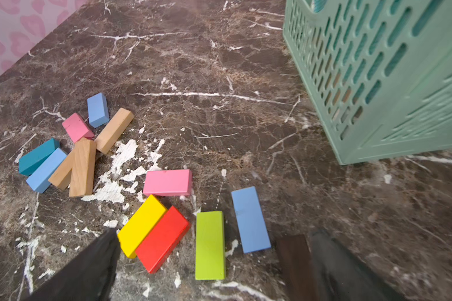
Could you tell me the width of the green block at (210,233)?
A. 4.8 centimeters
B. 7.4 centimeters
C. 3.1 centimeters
C

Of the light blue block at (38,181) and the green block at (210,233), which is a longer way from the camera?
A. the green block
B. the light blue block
B

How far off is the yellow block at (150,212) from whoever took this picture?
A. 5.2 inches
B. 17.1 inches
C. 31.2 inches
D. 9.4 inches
D

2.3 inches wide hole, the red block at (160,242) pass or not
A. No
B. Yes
B

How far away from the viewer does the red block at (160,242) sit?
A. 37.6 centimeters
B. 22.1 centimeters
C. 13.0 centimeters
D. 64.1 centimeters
B

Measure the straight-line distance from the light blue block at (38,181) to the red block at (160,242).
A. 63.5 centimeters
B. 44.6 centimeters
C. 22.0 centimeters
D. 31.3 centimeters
C

